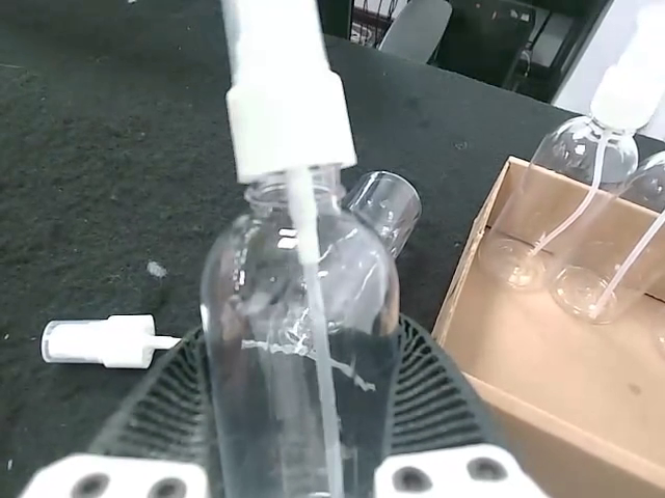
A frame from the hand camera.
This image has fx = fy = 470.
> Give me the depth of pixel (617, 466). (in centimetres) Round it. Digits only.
15
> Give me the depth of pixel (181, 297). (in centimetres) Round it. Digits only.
22
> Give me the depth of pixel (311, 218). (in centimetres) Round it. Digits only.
9
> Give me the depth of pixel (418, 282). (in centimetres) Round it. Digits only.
25
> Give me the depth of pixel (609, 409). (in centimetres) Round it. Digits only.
22
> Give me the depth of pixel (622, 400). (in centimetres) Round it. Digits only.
22
